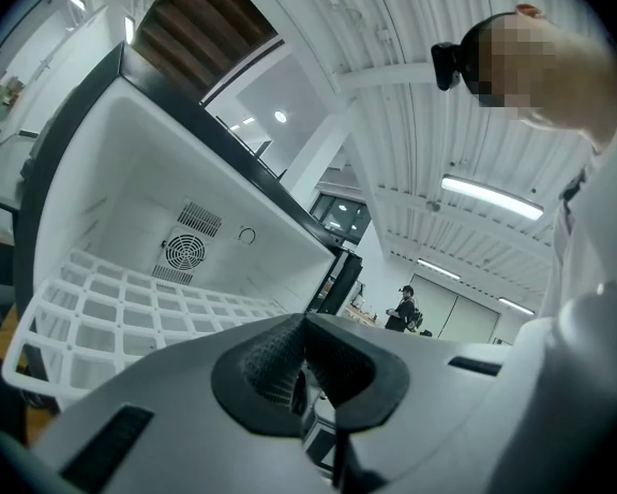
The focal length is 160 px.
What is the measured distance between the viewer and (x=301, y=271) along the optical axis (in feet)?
1.112

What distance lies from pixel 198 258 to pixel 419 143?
223.0cm

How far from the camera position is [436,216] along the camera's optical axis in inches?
93.23

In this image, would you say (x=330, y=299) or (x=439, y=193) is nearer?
(x=330, y=299)

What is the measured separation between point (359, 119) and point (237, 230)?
2.024m

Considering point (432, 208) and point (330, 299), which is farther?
point (432, 208)

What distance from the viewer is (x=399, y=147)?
5.485ft

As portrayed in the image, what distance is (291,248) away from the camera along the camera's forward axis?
0.366m

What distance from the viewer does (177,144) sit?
88mm

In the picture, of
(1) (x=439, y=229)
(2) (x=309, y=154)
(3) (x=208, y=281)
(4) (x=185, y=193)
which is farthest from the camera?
(1) (x=439, y=229)

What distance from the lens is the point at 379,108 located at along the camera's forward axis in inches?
51.90

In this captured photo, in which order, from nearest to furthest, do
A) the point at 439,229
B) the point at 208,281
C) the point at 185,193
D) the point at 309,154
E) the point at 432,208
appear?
the point at 185,193, the point at 208,281, the point at 309,154, the point at 432,208, the point at 439,229

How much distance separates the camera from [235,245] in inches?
14.53

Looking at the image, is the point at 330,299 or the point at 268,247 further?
the point at 268,247

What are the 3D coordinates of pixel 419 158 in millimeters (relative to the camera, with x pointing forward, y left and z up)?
(1631, -1388, 1090)

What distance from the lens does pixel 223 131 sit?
0.326 ft

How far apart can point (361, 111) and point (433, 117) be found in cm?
78.9

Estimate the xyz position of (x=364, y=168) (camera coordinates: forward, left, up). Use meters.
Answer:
(2.062, -0.793, 1.089)

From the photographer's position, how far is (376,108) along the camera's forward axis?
1.338 m

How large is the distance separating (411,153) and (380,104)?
72.8 cm

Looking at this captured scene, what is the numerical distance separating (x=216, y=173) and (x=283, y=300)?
28.5cm

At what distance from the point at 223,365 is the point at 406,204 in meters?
2.991

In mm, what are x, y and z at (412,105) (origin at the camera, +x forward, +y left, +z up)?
(1075, -1013, 1335)
